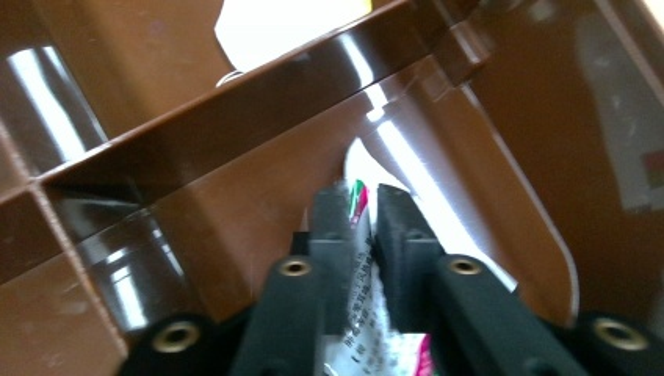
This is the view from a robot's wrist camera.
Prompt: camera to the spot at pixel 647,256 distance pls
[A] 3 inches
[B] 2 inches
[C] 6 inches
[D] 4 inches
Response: [D] 4 inches

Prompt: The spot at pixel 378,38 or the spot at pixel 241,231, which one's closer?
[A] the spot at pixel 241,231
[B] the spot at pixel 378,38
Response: [B] the spot at pixel 378,38

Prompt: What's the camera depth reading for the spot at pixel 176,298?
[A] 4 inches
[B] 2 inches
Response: [A] 4 inches

